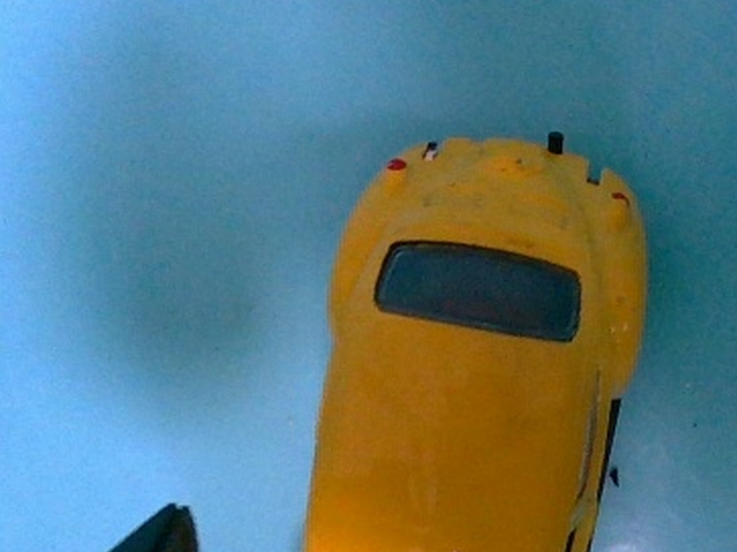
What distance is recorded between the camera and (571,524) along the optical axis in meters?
0.095

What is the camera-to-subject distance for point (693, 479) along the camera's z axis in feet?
0.427

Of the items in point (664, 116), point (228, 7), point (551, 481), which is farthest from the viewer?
point (228, 7)

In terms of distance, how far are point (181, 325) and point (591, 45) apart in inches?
3.50

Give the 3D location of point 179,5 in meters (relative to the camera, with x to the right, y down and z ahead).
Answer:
(-0.034, -0.049, 0.153)

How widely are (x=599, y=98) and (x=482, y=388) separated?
0.203 feet

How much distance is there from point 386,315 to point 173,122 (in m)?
0.074

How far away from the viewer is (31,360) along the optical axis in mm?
164

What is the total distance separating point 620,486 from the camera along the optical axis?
5.19 inches

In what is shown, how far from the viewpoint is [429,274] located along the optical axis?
102mm

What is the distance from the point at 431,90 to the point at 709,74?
45 millimetres

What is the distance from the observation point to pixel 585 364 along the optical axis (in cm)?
9.7

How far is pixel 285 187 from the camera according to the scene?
0.149 meters

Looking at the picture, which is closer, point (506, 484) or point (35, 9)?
point (506, 484)

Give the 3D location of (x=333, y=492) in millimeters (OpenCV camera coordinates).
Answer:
(-4, 27, 98)

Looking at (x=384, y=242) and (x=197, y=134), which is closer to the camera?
(x=384, y=242)

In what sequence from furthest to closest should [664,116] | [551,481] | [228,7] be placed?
[228,7] → [664,116] → [551,481]

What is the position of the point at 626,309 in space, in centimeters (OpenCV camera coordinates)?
(3.5, 0.5, 10.8)

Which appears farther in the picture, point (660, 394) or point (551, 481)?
point (660, 394)

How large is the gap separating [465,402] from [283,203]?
6.7cm

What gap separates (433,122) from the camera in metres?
0.140

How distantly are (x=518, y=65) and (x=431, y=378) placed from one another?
65 mm

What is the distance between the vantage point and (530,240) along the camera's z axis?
103 mm
